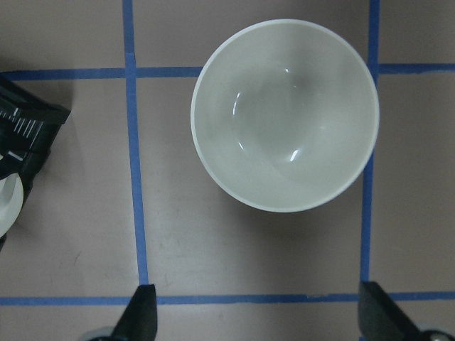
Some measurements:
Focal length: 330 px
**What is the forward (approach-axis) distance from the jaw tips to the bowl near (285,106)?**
18.4 cm

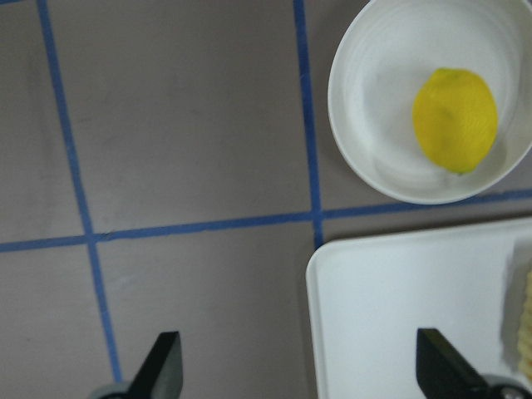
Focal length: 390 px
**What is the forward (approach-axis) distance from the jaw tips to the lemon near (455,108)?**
16.3 cm

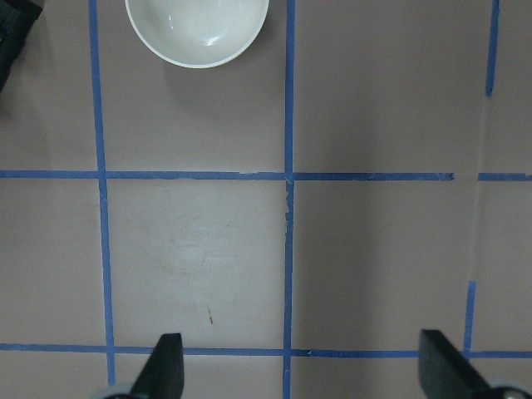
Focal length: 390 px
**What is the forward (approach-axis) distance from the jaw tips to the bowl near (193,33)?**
33.7 cm

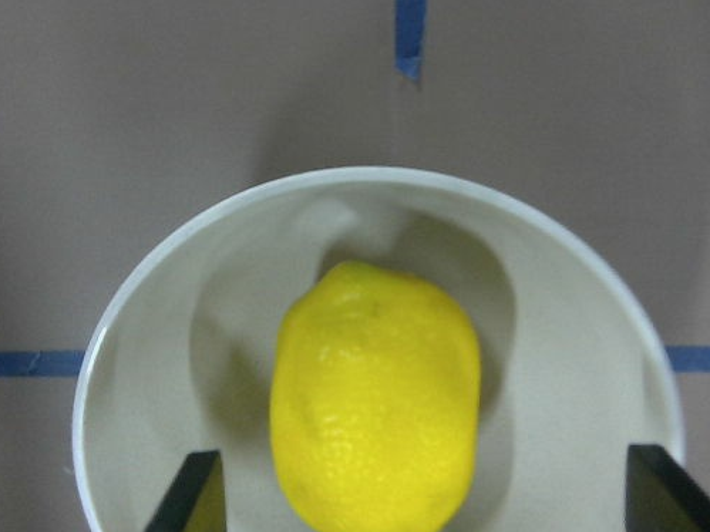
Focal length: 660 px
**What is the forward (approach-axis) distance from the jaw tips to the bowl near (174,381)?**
4.2 cm

